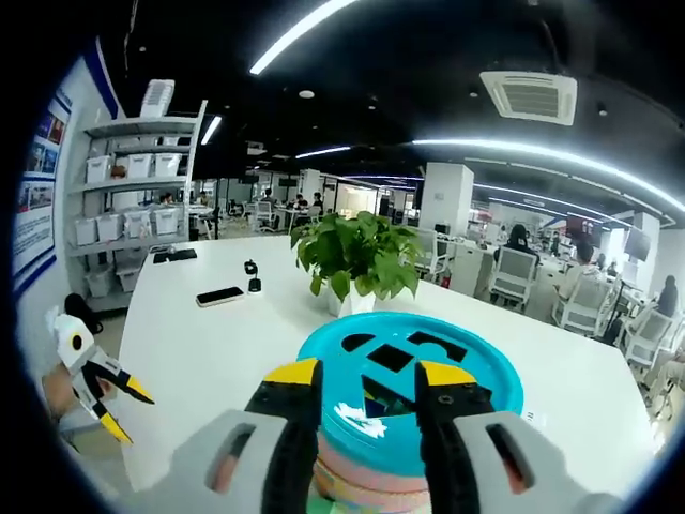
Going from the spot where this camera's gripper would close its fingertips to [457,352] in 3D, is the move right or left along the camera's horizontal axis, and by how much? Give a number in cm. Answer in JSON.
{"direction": "right", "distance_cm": 9.0}

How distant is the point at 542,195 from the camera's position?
4.083 meters

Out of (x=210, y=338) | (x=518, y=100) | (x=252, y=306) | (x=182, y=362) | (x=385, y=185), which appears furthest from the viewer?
(x=385, y=185)

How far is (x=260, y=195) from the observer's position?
5.651 meters

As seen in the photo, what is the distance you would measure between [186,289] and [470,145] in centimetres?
458.1

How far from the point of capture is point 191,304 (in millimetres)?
542

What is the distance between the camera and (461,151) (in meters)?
3.945

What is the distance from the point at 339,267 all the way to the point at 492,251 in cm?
287.0

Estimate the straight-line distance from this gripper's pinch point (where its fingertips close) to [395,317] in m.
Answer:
0.136

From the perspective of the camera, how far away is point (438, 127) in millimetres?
3057

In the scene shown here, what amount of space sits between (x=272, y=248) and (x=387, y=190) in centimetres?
438.2

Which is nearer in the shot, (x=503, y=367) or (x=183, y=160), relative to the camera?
(x=503, y=367)

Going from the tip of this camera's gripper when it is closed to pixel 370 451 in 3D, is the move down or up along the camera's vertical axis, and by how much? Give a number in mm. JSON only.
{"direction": "down", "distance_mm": 51}

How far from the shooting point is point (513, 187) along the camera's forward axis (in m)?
4.545

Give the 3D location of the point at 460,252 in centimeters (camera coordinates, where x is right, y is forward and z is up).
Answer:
(138.1, 288.2, 12.4)

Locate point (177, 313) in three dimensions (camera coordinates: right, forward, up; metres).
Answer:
(-0.530, 0.477, -0.151)

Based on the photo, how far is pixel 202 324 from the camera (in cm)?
46.7

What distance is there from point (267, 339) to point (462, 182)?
485.7cm

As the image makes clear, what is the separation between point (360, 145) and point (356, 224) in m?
4.689

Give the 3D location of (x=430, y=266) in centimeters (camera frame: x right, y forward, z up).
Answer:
(94.3, 291.4, -6.6)

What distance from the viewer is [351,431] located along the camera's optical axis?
0.349 feet

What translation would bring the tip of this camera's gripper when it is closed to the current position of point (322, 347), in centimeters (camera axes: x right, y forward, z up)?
(-4.5, 6.3, -2.3)

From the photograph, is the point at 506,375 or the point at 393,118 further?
the point at 393,118

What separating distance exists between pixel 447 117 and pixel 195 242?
3.412 meters

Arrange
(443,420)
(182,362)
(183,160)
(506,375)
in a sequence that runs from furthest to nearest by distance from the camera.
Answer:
(183,160)
(182,362)
(506,375)
(443,420)

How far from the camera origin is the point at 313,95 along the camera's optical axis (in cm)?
257.7

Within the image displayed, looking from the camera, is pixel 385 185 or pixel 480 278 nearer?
pixel 480 278
